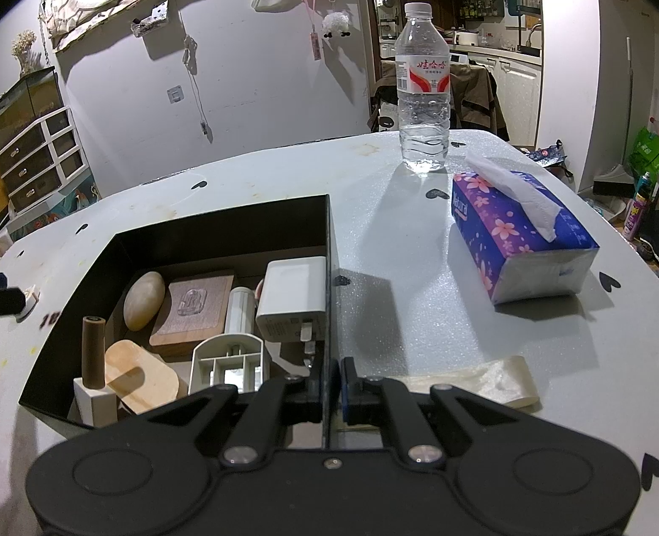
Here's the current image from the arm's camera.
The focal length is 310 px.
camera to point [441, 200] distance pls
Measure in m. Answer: Approximately 0.328 m.
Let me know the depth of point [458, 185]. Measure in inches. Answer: Approximately 9.9 in.
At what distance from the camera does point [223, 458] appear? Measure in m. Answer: Approximately 0.051 m.
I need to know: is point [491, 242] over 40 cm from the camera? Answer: Nope.
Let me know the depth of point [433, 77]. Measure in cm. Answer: Approximately 30.6 cm.
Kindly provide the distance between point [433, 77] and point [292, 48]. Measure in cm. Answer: Approximately 77.3 cm.
